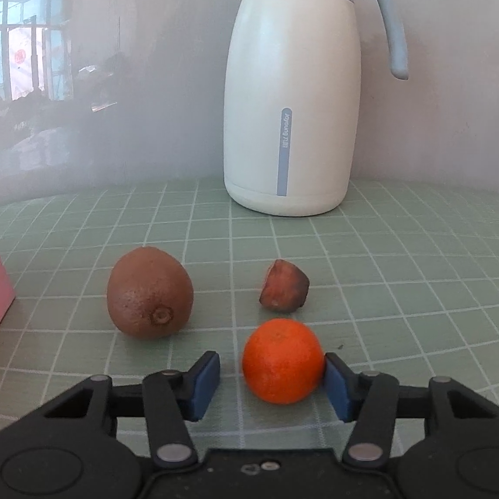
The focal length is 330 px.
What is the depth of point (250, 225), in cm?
27.8
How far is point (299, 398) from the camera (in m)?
0.14
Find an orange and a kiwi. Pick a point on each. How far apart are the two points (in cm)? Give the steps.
Orange: at (282, 357), depth ≈ 13.4 cm
Kiwi: at (148, 288), depth ≈ 15.1 cm
Offset in the image plane ≈ 7.1 cm
Depth offset = 15.1 - 13.4 = 1.7 cm
Distance = sqrt(offset in the image plane^2 + depth offset^2) = sqrt(7.1^2 + 1.7^2) = 7.3 cm
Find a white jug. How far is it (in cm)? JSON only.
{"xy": [294, 58], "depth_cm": 20.9}
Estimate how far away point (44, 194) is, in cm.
35.8
